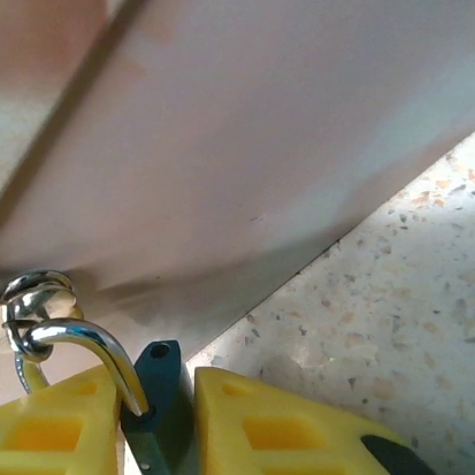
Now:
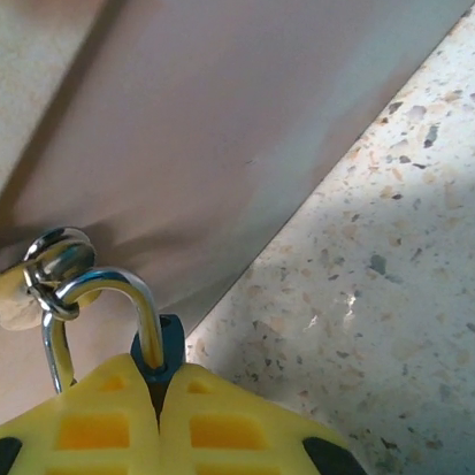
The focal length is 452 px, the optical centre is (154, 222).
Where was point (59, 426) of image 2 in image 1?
on the gripper
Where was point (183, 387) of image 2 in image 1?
on the gripper
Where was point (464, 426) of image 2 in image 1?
out of view
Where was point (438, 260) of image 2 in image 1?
out of view
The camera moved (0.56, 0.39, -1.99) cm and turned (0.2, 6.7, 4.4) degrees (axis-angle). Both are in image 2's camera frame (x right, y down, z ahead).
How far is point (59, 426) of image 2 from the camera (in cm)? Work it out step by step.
Same point in image 1: it moves with the camera, so can't triangulate
Depth ~ 6.8 cm
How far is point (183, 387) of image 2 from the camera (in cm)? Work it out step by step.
Same point in image 1: it moves with the camera, so can't triangulate
Depth ~ 8.0 cm
